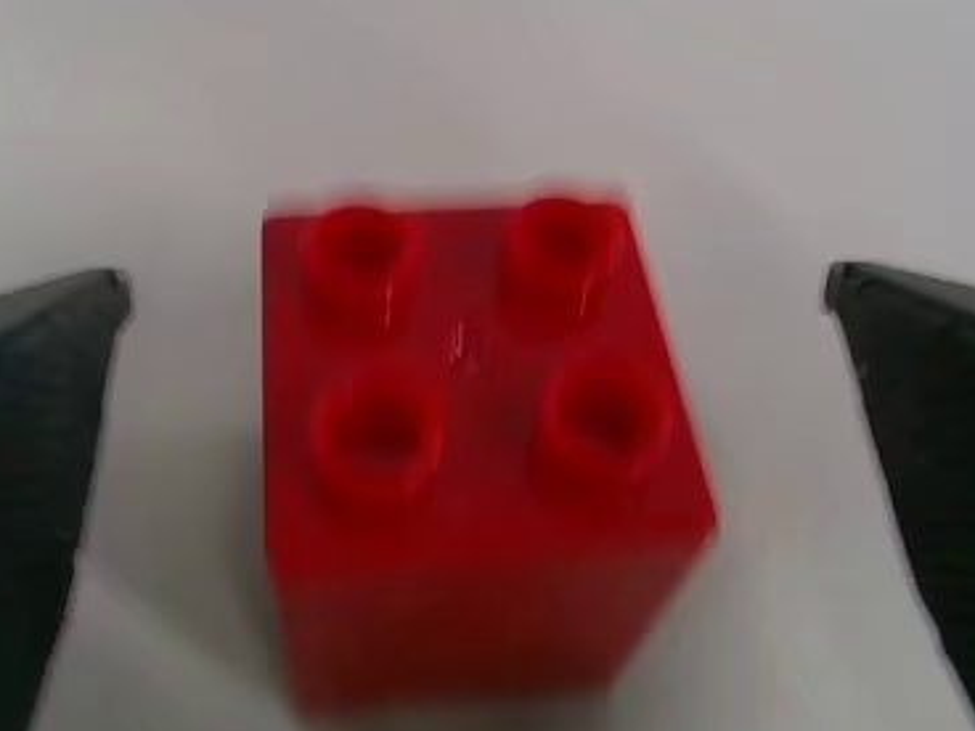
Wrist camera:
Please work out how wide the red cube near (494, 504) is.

3.6 cm

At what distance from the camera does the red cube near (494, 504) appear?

8.3 cm

